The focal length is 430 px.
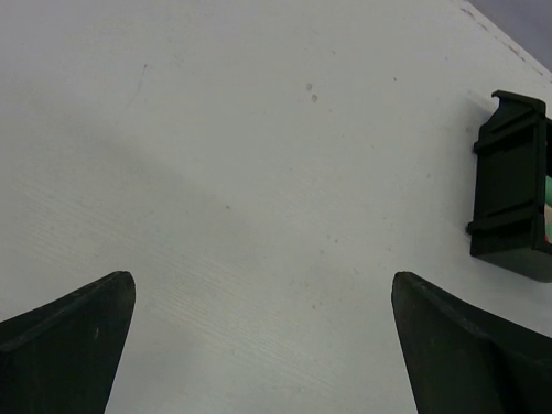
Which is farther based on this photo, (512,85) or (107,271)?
(512,85)

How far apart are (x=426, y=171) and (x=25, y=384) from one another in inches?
15.31

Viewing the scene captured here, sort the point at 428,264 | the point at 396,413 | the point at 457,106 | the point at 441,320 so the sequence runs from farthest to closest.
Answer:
the point at 457,106, the point at 428,264, the point at 396,413, the point at 441,320

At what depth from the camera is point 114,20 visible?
33.6 centimetres

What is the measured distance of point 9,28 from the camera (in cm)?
30.5

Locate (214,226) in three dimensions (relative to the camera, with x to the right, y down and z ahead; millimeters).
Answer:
(-45, 15, 319)

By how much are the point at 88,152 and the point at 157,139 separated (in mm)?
48

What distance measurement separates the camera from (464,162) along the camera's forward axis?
1.433ft

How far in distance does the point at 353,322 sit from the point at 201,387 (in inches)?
5.11

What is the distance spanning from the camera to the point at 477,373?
85 millimetres

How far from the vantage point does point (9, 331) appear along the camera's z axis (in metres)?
0.091

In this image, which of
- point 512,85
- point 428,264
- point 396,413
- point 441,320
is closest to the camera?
point 441,320

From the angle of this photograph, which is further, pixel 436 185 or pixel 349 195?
pixel 436 185

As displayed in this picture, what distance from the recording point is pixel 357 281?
352 mm

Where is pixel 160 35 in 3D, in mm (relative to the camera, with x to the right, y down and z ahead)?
(-91, -135, 347)

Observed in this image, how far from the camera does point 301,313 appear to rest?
1.070 feet

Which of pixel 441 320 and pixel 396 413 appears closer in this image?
pixel 441 320

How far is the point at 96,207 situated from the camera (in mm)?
291

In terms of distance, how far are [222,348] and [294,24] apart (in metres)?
0.291

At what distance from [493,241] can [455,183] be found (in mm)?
71

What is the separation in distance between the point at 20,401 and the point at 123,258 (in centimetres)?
21.1

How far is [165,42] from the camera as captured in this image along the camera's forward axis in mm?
347

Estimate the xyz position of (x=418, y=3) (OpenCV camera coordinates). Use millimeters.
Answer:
(155, -222, 476)
